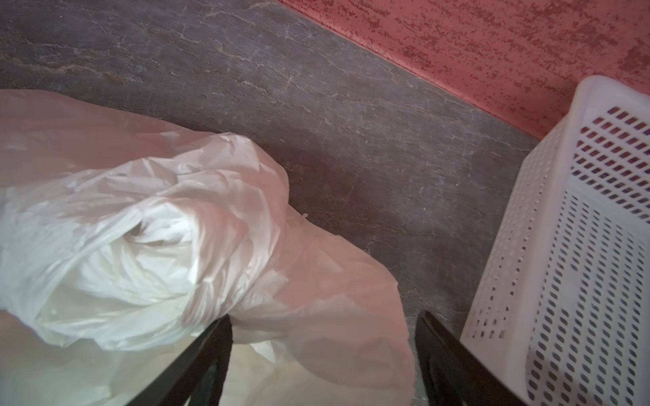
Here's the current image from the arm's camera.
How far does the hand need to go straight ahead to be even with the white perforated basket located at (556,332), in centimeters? 10.1 centimeters.
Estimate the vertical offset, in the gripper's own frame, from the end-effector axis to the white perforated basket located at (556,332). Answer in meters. The gripper's vertical error to the white perforated basket located at (556,332), expressed in its own frame, is 0.144 meters down.
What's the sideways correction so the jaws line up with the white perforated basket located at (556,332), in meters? Roughly 0.255 meters right for the white perforated basket located at (556,332).
